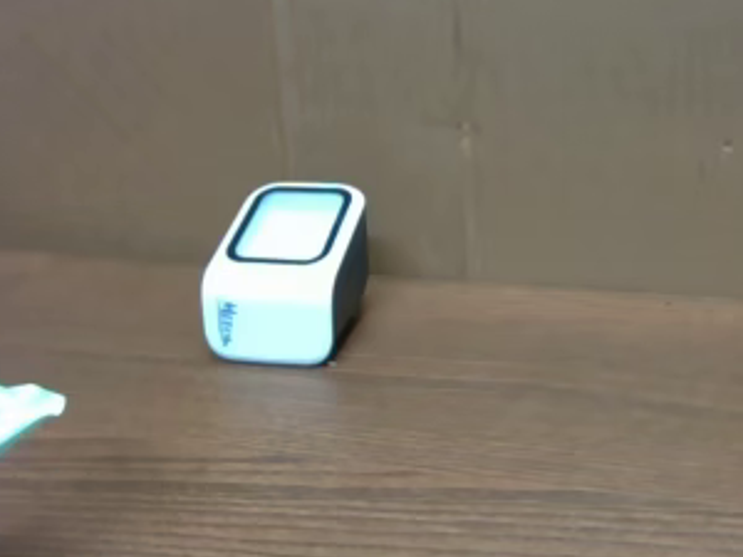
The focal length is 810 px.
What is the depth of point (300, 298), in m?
0.51
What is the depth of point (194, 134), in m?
0.66
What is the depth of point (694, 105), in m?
0.56
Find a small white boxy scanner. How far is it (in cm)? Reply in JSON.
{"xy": [288, 266], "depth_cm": 52.0}
